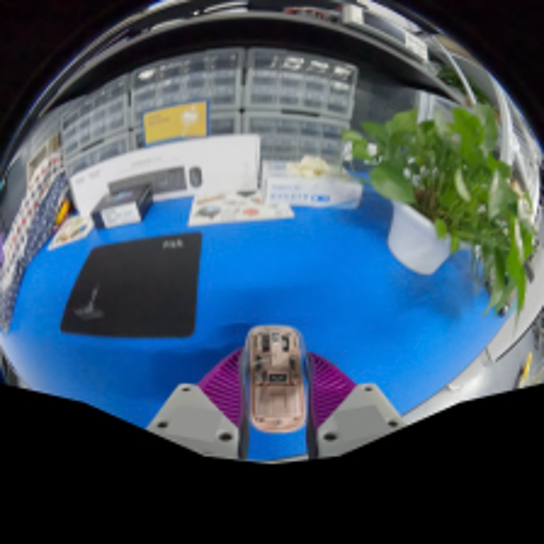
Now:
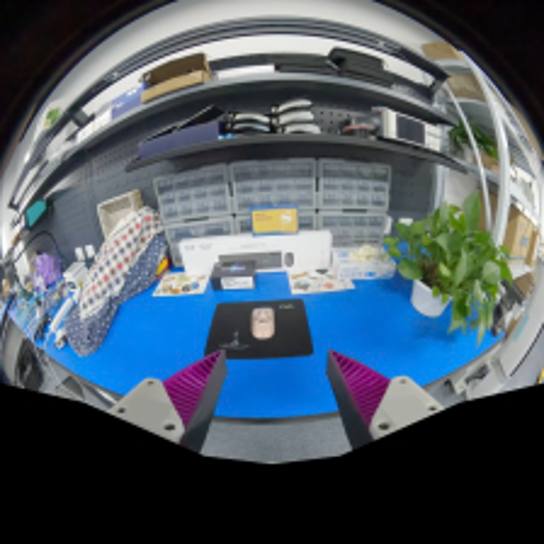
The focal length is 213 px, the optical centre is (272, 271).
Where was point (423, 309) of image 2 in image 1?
[410, 260]
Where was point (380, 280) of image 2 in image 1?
[337, 208]
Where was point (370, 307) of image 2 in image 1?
[318, 246]
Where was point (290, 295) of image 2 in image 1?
[186, 227]
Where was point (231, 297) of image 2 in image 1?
[111, 237]
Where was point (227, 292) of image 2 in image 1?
[109, 231]
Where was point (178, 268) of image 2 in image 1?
[78, 211]
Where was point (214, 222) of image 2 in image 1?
[110, 143]
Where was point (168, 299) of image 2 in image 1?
[57, 251]
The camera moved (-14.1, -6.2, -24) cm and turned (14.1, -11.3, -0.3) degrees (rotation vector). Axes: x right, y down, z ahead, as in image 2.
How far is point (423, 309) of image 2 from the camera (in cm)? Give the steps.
Match in image 1: (410, 260)
Lens distortion: too large to triangulate
Depth by eye ≈ 51.0 cm
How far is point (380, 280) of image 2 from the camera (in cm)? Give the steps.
Match in image 1: (337, 208)
Lens distortion: too large to triangulate
Depth by eye ≈ 68.3 cm
